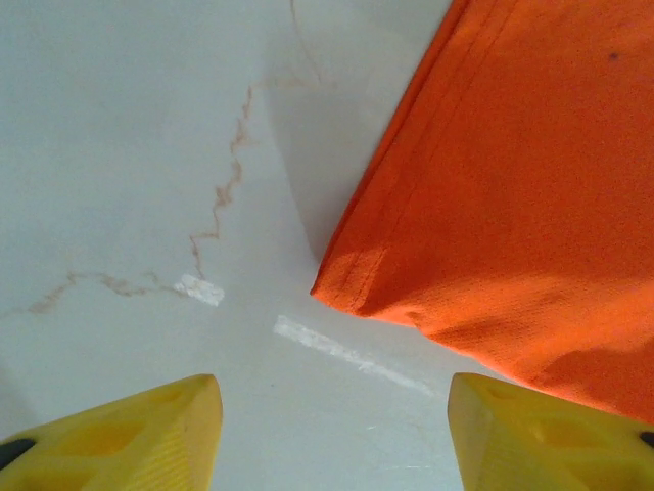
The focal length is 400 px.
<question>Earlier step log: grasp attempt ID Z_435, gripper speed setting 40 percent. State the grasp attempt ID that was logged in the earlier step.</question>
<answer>The logged grasp attempt ID was Z_435.</answer>
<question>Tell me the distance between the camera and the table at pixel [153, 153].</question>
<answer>0.148 metres.</answer>
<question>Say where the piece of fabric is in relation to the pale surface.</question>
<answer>The orange fabric is lying on the pale, marble-patterned surface.</answer>
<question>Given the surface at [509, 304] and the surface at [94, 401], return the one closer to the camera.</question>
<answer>The surface at [509, 304].</answer>
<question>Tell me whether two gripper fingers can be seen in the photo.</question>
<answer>Yes, both are visible.</answer>
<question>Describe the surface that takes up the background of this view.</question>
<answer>It is a smooth, whitish surface with thin brown vein-like lines and some pale streaks.</answer>
